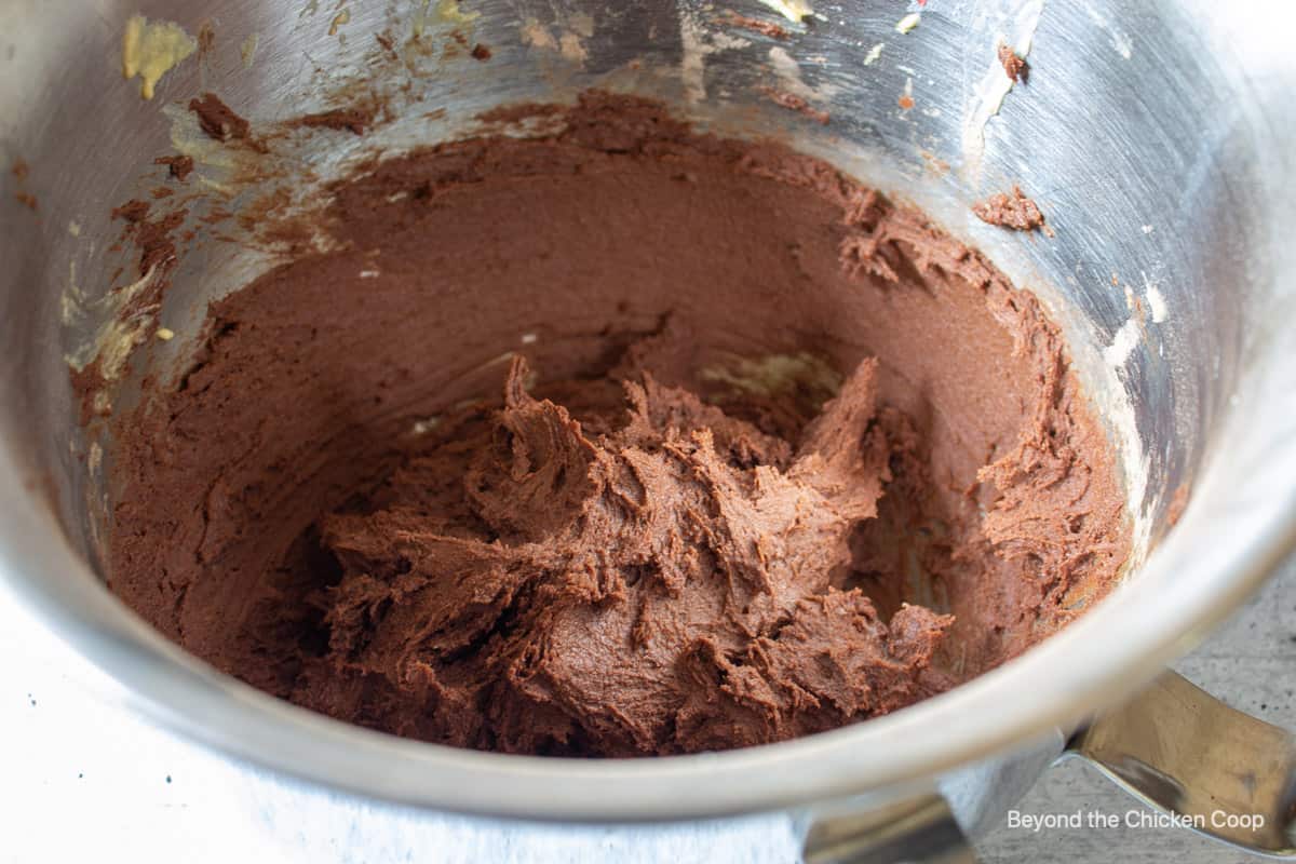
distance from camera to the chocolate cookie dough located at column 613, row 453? 27.4 cm
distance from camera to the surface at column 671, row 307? 31.0 cm
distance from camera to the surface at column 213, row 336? 27.3 cm
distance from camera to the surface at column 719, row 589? 26.4 cm
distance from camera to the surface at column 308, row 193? 27.9 cm
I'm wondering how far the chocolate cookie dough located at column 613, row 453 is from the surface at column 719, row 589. 3.0 cm
